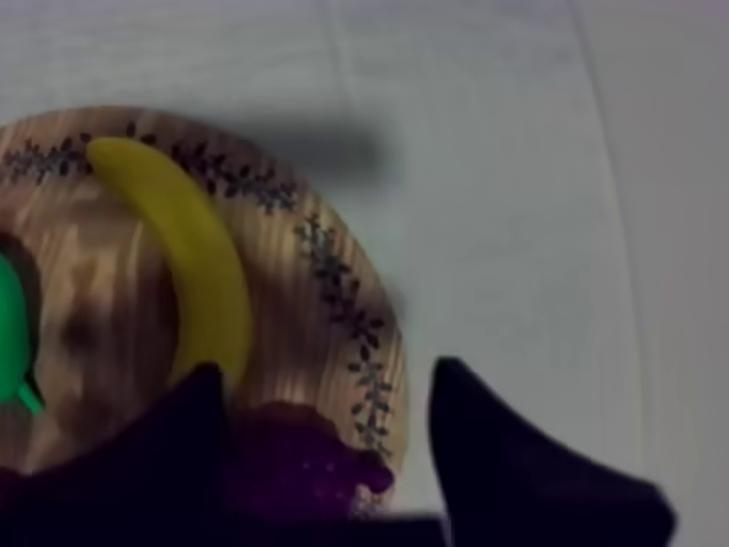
Estimate the distance from the camera to pixel column 406, row 483. A rough figure will do. Use a full sentence.
In this image, the depth of pixel column 406, row 483 is roughly 12 inches.

What's the distance to the grapes near column 304, row 457 from the camera position? A rough figure will do. Use a full sentence.
The grapes near column 304, row 457 have a depth from the camera of 9 inches.

How far off is the grapes near column 304, row 457 from pixel column 432, row 233? A rough figure will do. Use a full sentence.
Pixel column 432, row 233 and the grapes near column 304, row 457 sit about 6 inches from each other.

Estimate depth: pixel column 397, row 216. A rough figure will do. Use a full sentence.
The range from the camera to pixel column 397, row 216 is 12 inches.

Depth check: is pixel column 683, row 248 in front of pixel column 184, row 184 from the camera's point of view? True or false?
False

What's the distance from my viewpoint to pixel column 456, row 63? A rough figure will do. Use a full sentence.
Measured from the camera, pixel column 456, row 63 is 13 inches away.

Estimate the camera's range to pixel column 432, row 233. A rough figure will do. Use a full sentence.
Seen from the camera, pixel column 432, row 233 lies at a depth of 13 inches.

what depth is pixel column 528, row 288 at
A rough figure will do. Use a full sentence.
In this image, the depth of pixel column 528, row 288 is roughly 14 inches.

